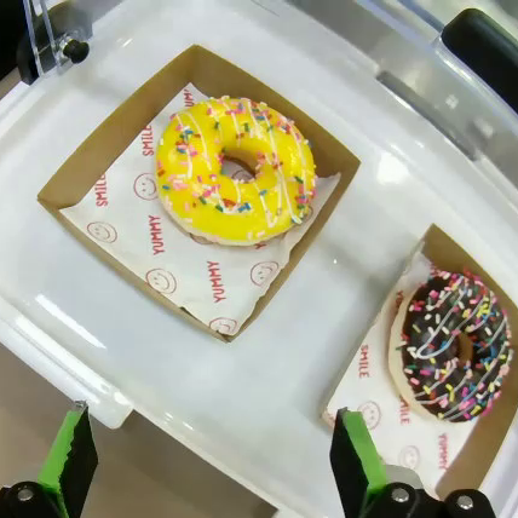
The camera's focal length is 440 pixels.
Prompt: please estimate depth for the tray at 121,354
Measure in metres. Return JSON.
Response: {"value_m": 0.242}

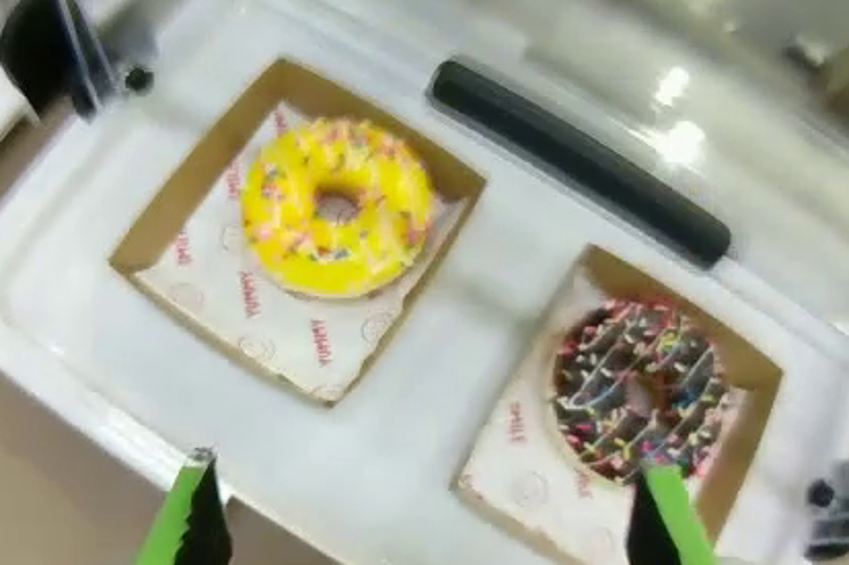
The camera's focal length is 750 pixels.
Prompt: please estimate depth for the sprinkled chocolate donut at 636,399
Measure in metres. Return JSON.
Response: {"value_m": 0.335}

